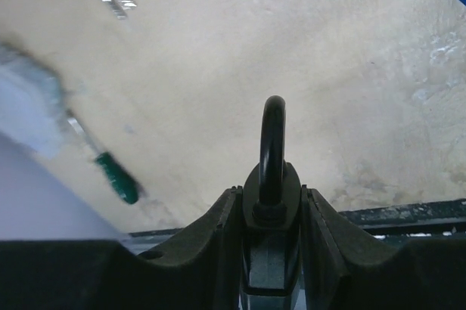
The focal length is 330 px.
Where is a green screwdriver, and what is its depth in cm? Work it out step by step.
Pixel: (123, 183)
Edges: (67, 120), (137, 200)
Apparent size = sqrt((137 - 67)**2 + (200 - 120)**2) = 106 px
Physical size ~ 14.7 cm
Depth = focal length * physical size / apparent size = 330 * 14.7 / 106 = 45.8 cm
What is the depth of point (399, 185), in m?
0.28
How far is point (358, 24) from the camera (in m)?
0.21
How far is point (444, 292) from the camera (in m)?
0.03
